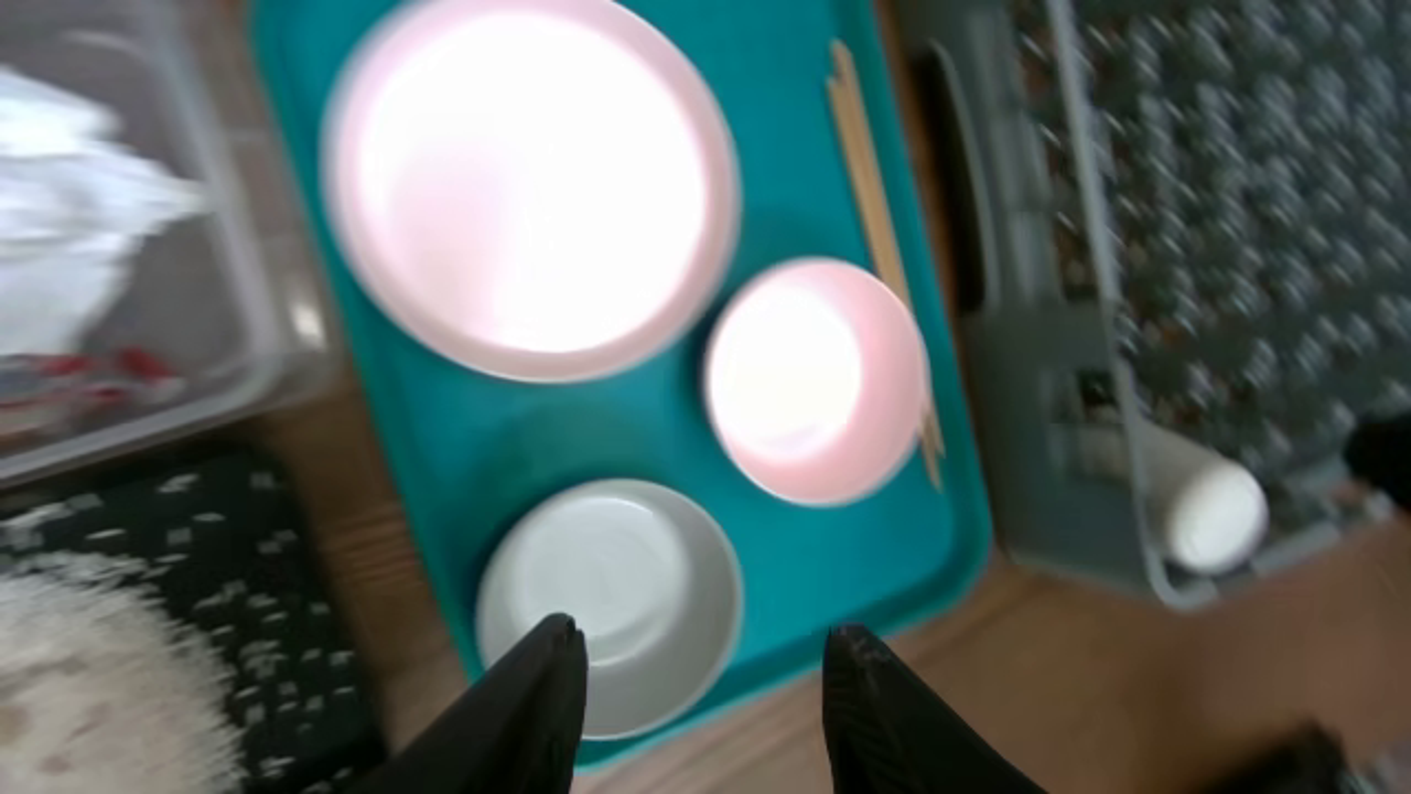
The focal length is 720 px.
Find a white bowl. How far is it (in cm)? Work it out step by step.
Pixel: (532, 168)
Opposite edges: (325, 190), (739, 190)
Apparent size = 739 − 325 = 414 px
True size ≈ 19.2 cm
Depth = focal length × true size ÷ apparent size = 720 × 19.2 ÷ 414 = 33.4 cm
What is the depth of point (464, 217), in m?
0.340
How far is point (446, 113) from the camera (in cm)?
33.5
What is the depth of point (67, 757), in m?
0.298
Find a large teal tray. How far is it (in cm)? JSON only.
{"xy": [492, 442], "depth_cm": 35.1}
